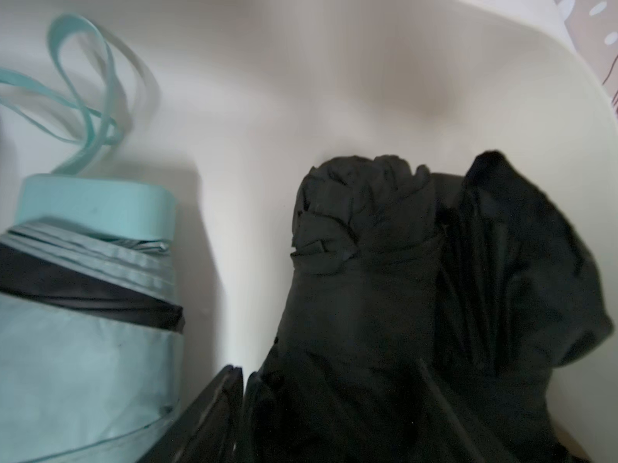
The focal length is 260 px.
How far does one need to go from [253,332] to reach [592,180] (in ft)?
0.60

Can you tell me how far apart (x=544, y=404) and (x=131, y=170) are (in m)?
0.21

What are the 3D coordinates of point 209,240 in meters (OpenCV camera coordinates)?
(-0.052, 0.005, 0.140)

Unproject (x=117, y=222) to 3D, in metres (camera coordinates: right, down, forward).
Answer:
(-0.075, -0.003, 0.107)

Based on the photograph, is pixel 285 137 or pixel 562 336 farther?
pixel 285 137

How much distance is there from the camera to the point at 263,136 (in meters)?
0.15

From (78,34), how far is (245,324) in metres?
0.15

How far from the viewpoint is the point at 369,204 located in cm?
9.8

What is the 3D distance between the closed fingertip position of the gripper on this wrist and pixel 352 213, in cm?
5.7

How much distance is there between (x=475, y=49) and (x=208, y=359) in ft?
0.61

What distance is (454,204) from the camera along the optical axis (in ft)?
0.39

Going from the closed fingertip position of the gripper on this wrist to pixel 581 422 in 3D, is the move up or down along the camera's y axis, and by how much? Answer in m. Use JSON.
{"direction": "down", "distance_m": 0.033}

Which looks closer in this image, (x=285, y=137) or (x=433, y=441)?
(x=433, y=441)

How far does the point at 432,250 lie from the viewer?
0.323 feet

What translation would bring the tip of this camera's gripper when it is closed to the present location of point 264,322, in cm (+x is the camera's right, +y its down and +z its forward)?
(-3.0, -0.5, 4.4)

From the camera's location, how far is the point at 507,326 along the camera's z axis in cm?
10.1

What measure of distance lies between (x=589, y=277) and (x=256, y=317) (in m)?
0.14

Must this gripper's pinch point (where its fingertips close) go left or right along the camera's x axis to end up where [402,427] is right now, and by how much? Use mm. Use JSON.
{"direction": "right", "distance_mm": 24}

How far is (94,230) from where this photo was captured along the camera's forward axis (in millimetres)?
104

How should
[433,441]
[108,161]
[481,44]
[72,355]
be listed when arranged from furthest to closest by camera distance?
[108,161] → [481,44] → [72,355] → [433,441]

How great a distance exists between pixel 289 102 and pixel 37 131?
123 millimetres

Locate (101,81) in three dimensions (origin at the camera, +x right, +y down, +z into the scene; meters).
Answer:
(-0.107, -0.072, 0.140)

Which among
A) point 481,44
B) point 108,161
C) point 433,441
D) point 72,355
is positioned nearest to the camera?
point 433,441

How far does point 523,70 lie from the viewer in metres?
0.12

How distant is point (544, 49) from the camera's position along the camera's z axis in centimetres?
11.2

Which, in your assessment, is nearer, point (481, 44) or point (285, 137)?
point (481, 44)

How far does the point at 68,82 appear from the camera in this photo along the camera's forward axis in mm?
135
